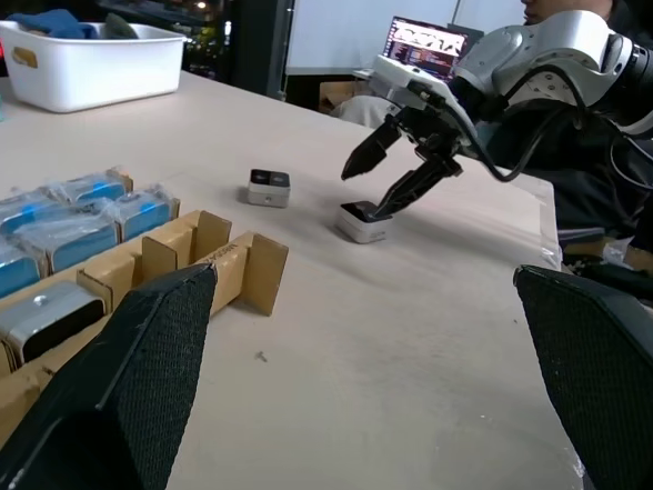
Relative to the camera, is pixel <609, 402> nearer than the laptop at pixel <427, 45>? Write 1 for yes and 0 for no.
1

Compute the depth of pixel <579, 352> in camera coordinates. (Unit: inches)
3

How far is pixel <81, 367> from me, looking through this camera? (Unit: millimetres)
61

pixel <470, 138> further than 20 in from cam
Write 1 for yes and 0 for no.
0

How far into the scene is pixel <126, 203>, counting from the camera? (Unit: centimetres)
28

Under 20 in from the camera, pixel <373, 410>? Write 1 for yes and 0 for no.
1

